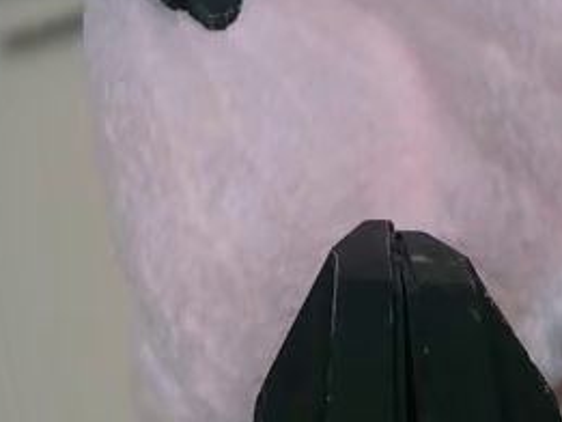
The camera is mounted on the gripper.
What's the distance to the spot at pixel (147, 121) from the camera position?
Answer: 185 mm
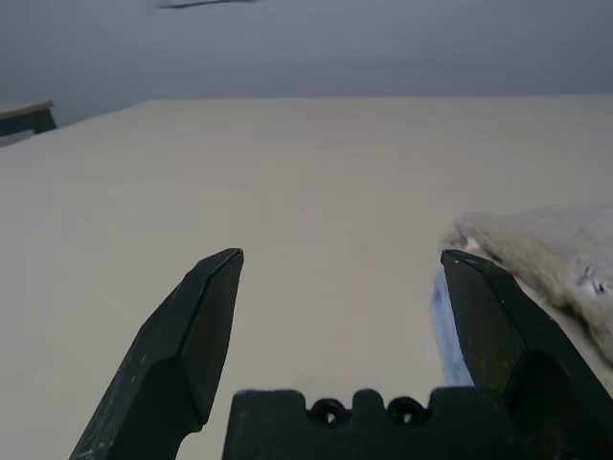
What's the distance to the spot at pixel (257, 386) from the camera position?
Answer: 196 mm
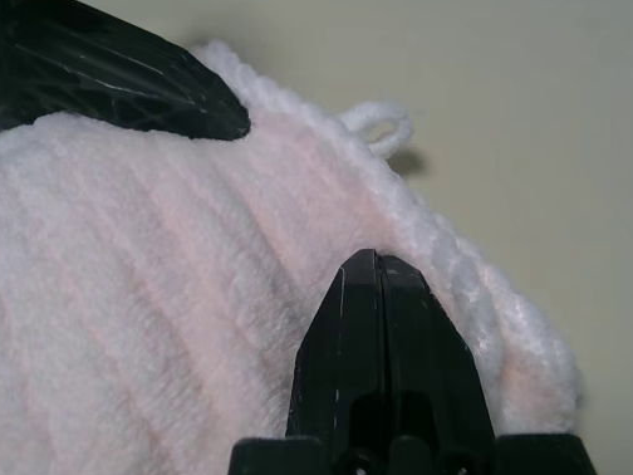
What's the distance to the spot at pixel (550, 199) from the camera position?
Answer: 139 mm
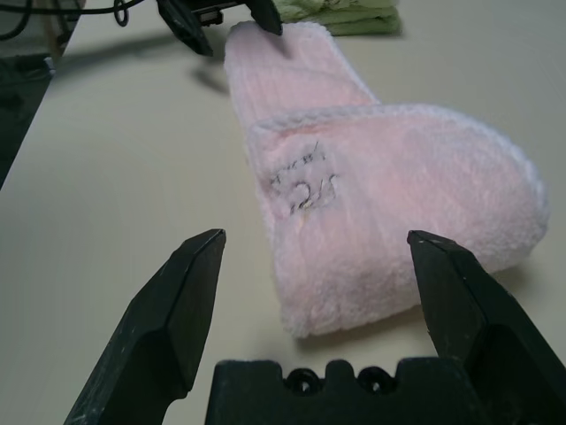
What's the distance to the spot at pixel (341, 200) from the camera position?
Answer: 124 mm
